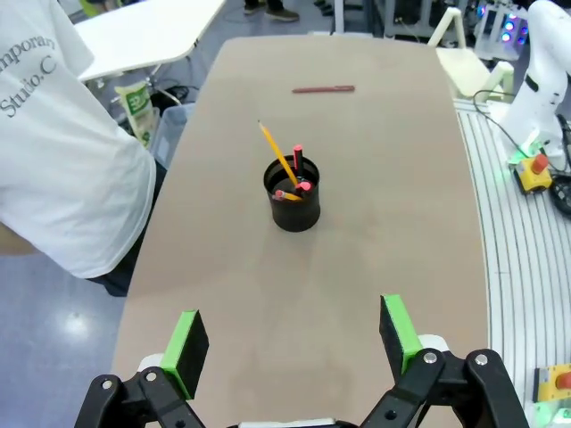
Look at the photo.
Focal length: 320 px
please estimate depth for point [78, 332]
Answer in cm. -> It's about 143.7 centimetres away.
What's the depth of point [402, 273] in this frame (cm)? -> Estimated at 48.4 centimetres.
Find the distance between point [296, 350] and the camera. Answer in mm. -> About 447 millimetres from the camera.
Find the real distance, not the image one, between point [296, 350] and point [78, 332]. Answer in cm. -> Close to 158.2 centimetres.
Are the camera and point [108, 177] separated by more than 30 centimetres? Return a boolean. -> True
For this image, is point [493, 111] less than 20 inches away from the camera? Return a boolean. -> False
